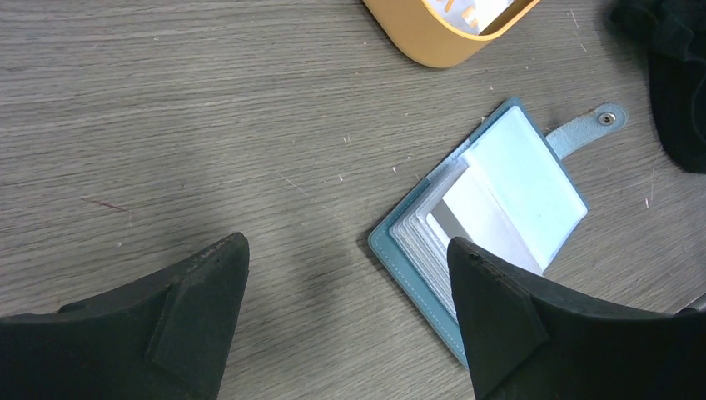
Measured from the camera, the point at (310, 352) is 17.7 cm away.
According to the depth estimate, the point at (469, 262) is 12.3 cm from the camera.
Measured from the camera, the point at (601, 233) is 27.9 cm away.
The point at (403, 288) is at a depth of 19.4 cm.
